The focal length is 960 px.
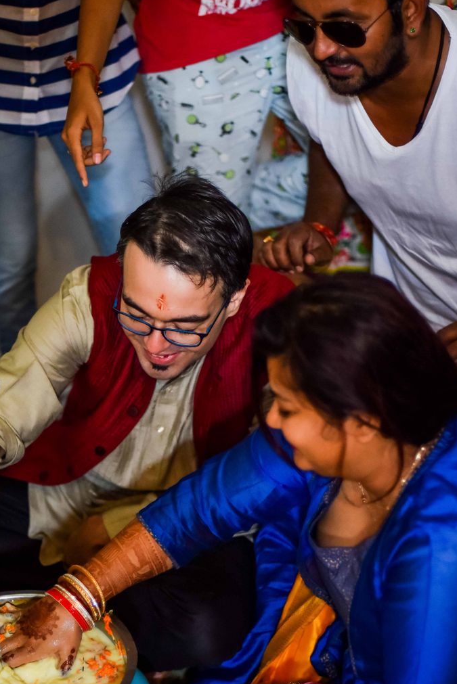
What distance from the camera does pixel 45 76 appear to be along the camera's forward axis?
2.67m

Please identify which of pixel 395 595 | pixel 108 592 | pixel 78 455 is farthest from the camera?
pixel 78 455

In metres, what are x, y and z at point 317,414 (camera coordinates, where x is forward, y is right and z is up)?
(1.43, 0.13, -0.11)

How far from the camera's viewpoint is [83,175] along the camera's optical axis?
2.13m

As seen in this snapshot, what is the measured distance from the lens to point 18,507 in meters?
2.32

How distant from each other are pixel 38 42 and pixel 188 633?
5.40 feet

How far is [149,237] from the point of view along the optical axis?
1858 millimetres

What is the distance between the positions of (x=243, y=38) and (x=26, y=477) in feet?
4.07

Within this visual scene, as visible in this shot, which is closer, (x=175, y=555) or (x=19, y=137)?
(x=175, y=555)

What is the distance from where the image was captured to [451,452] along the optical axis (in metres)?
1.50

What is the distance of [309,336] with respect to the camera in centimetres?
140

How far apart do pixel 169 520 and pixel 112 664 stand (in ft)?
0.96

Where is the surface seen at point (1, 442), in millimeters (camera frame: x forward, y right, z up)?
(1877, -447, -199)

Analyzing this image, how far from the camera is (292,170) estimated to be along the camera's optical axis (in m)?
2.83

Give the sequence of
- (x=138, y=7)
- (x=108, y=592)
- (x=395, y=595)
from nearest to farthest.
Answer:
1. (x=395, y=595)
2. (x=108, y=592)
3. (x=138, y=7)

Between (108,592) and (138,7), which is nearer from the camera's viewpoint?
(108,592)

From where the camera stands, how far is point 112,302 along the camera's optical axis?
2061 mm

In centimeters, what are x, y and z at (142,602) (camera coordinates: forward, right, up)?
(201, -18, -55)

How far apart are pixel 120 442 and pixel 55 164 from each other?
147 centimetres

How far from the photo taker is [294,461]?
1.73m

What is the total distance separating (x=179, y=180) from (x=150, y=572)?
31.7 inches

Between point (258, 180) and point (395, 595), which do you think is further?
point (258, 180)

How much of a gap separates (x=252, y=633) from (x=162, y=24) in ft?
5.06
